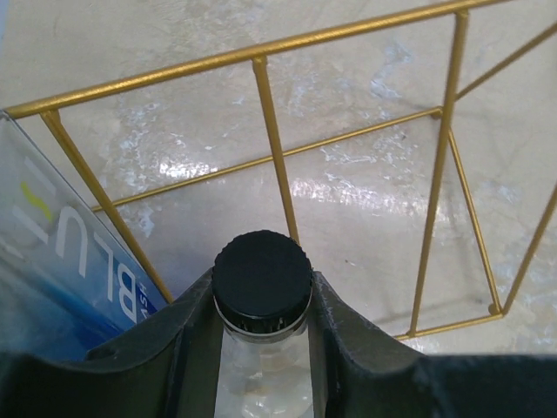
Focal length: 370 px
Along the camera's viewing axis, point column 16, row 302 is 127 millimetres out.
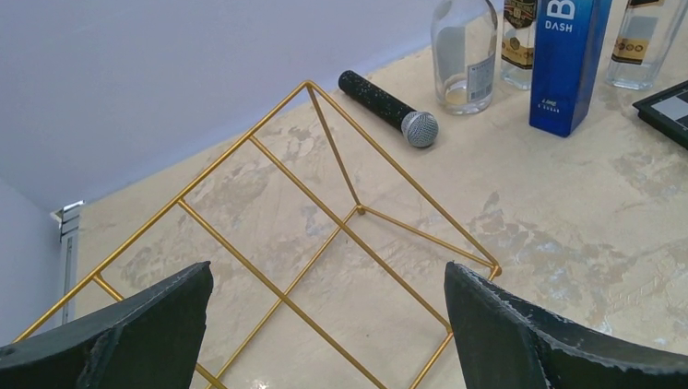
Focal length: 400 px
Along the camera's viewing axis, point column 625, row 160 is 495 millimetres out.
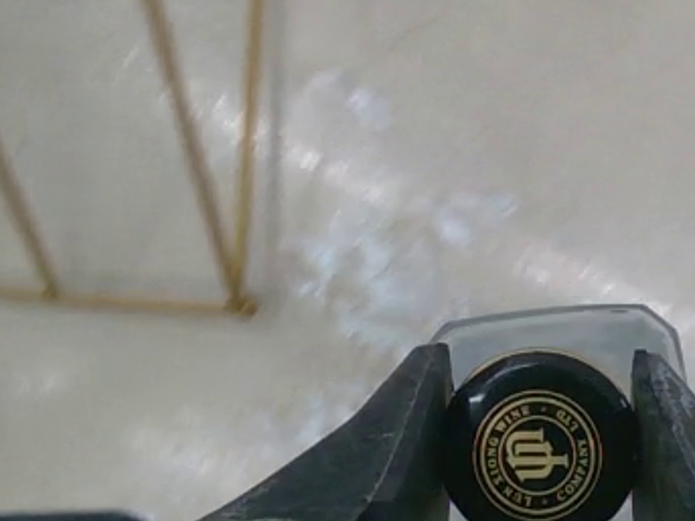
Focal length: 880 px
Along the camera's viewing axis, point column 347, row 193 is 438 millimetres out.
